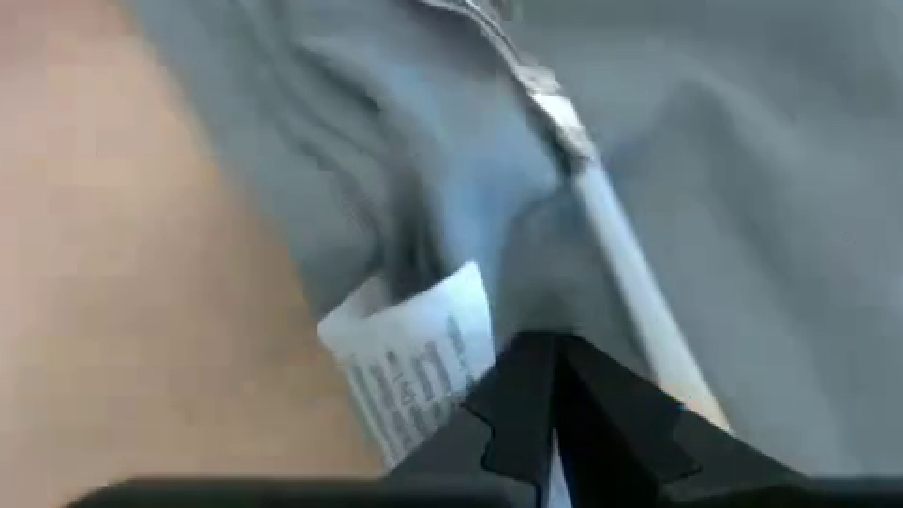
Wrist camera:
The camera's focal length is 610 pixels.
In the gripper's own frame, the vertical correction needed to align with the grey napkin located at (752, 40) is 6 cm up.
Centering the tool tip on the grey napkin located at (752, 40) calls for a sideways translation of 4 cm to the right.
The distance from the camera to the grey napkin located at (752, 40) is 12 cm.
